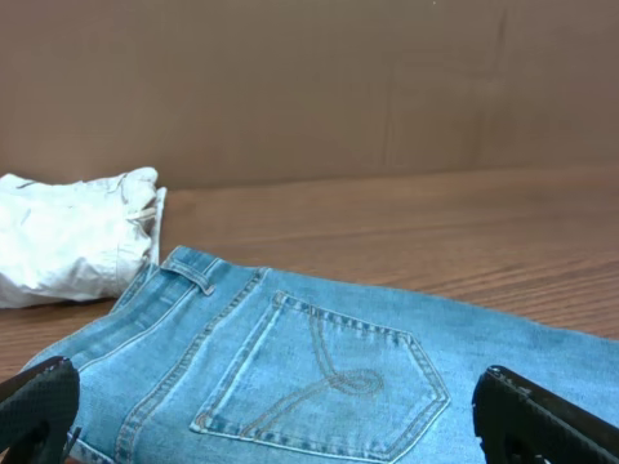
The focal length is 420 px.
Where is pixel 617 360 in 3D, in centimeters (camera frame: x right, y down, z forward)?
(22.4, 9.4, 31.8)

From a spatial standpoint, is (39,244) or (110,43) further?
(110,43)

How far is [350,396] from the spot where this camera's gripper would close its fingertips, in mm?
197

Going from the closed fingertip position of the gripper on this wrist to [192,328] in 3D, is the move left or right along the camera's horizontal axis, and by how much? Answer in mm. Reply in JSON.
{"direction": "left", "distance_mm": 81}

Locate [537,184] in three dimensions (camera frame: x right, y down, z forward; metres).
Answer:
(0.322, -0.067, 0.617)

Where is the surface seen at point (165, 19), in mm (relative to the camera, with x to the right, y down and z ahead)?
(-174, -256, 493)

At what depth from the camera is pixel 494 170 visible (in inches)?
26.03

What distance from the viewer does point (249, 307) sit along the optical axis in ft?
1.108

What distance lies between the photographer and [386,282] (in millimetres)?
411

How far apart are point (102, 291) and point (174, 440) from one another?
181 millimetres

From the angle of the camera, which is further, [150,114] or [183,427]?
[150,114]

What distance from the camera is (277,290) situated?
1.174ft

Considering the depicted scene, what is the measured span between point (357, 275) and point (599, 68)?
1.617 feet

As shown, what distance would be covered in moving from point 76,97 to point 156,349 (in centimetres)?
40.0

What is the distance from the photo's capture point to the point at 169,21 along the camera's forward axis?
0.494 m

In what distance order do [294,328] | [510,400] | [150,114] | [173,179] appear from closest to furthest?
[510,400] < [294,328] < [150,114] < [173,179]

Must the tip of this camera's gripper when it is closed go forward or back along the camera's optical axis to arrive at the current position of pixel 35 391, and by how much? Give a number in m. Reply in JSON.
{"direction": "back", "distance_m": 0.020}

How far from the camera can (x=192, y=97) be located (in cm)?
54.5

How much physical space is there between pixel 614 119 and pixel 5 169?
898 millimetres

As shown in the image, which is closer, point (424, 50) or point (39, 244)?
point (39, 244)

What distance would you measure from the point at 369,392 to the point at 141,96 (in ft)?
1.516

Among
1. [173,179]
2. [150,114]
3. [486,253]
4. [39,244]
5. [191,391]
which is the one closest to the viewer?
[191,391]

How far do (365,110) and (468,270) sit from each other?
0.275 m

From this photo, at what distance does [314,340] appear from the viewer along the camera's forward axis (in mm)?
316

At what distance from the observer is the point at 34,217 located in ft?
1.450

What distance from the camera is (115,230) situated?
374 mm

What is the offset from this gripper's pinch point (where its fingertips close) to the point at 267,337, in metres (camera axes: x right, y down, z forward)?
(-0.024, 0.045, 0.219)
